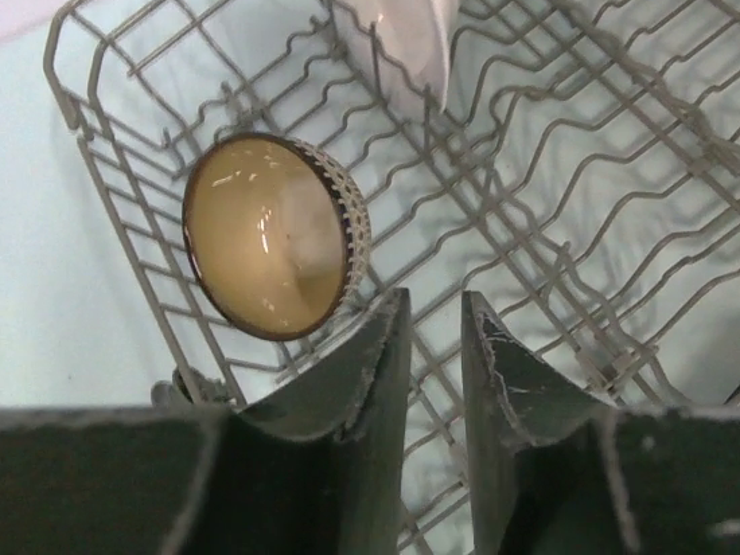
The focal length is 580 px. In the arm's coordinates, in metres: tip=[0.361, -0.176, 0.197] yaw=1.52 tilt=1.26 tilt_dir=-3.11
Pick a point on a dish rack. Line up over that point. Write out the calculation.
Dish rack: at (723, 65)
Spot straight below the gripper: (519, 382)
Offset right in the picture ≈ 0.133 m
Offset up in the picture ≈ 0.181 m
Picture right, in the arm's axes = (cos(yaw), sin(yaw)) = (cos(1.52), sin(1.52)) = (0.051, 0.999)
Picture up, in the arm's axes = (-sin(yaw), cos(yaw)) = (-0.999, 0.051)
Move = offset right × picture right + offset up × picture up = 0.133 × (0.051, 0.999) + 0.181 × (-0.999, 0.051) = (-0.174, 0.142) m
Goal = tip + move = (0.361, -0.176) + (-0.174, 0.142) = (0.187, -0.034) m
Distance to move = √((-0.174)² + 0.142²) = 0.225 m
Already lined up (within 0.02 m)? 0.225 ≥ 0.02, so no
